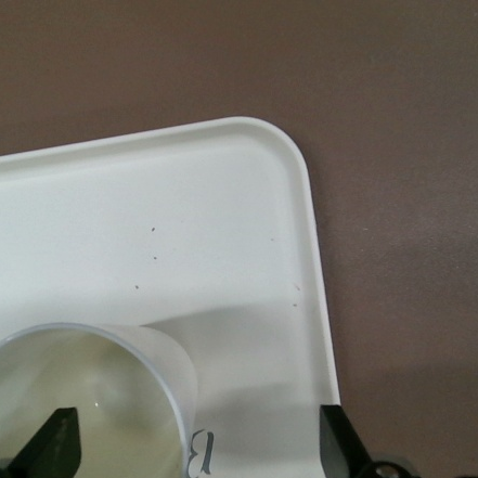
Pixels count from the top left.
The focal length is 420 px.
Input: Along the approach axis, how far is the bear tray seen at (236, 206) ahead of the jaws?
Output: Still 47 millimetres.
Input: Along the approach axis, how far is the white cup seen at (121, 434) ahead of the jaws?
Output: Still 34 millimetres.
Input: Camera view: the white cup seen at (121, 434) left or right of the gripper?
Output: It's left for the white cup seen at (121, 434).
Input: Report the bear tray seen at (236, 206)'s offset above or below the gripper's aim line in the gripper's own frame.
Output: Offset is 81 millimetres up.
